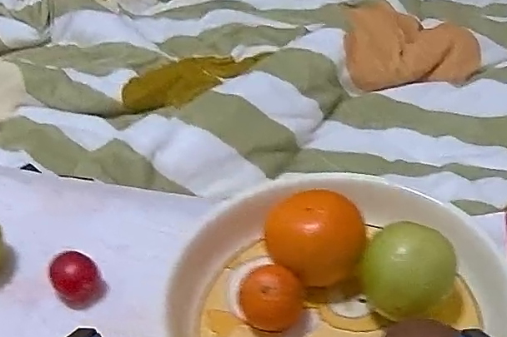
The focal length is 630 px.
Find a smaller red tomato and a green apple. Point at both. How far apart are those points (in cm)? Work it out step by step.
Smaller red tomato: pixel (78, 281), depth ≈ 36.3 cm
Green apple: pixel (407, 270), depth ≈ 32.8 cm
Difference across the image ≈ 19.0 cm
Depth difference = 36.3 - 32.8 = 3.5 cm
Straight-line distance = √(difference across the image² + depth difference²) = √(19.0² + 3.5²) = 19.3 cm
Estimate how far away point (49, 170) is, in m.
0.743
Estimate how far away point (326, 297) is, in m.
0.366
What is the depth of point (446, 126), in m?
0.816
